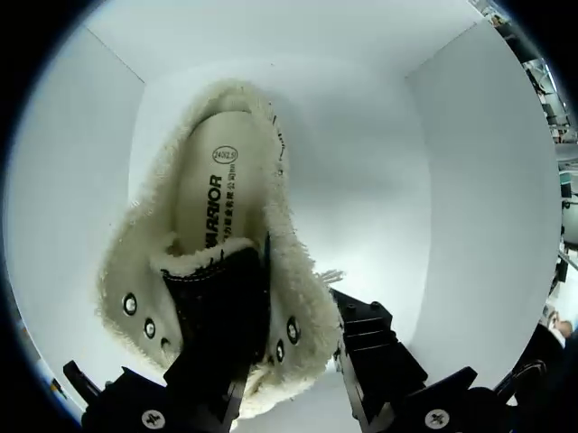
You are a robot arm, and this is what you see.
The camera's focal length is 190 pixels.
lens-to-spot at (x=201, y=99) distance	116 millimeters
the spot at (x=281, y=94) depth from viewpoint	128 millimeters
the spot at (x=317, y=187) camera range	139 millimeters
dist the spot at (x=317, y=187) to the spot at (x=201, y=99)	118 millimeters
